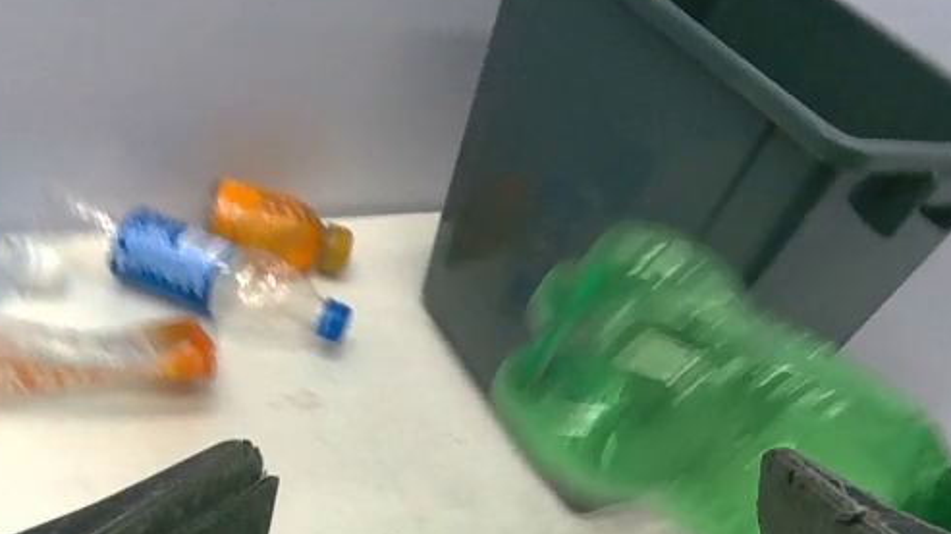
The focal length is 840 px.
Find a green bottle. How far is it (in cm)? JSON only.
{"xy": [658, 384], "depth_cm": 17.8}
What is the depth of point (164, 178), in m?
0.650
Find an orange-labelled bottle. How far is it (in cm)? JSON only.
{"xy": [267, 220], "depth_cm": 65.6}
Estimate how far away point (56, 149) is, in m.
0.583
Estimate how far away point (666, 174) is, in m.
0.477
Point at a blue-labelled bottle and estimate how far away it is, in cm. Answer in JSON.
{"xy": [232, 284], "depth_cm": 61.2}
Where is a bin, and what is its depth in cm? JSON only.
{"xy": [720, 110], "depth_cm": 43.8}
